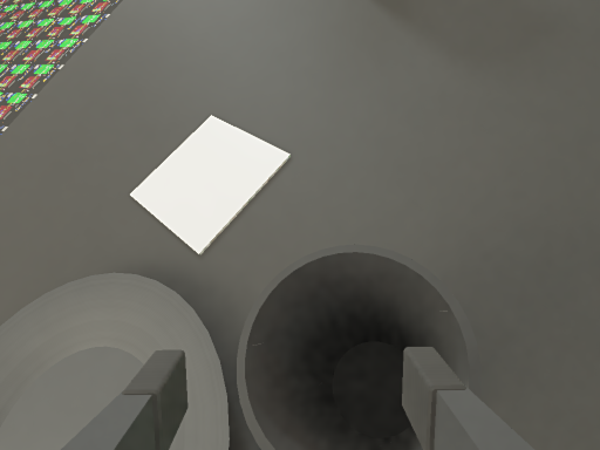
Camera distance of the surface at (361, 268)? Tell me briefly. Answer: 0.134m from the camera.
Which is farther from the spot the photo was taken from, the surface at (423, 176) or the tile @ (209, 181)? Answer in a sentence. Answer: I'd go with the tile @ (209, 181).
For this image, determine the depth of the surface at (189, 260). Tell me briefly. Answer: 0.265m from the camera.
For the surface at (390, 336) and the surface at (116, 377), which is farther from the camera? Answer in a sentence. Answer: The surface at (116, 377) is farther.
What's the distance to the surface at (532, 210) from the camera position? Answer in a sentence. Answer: That's 0.213m.
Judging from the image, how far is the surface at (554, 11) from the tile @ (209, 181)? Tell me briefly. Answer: Just about 0.316m.
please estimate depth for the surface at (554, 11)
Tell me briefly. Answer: Roughly 0.289m.
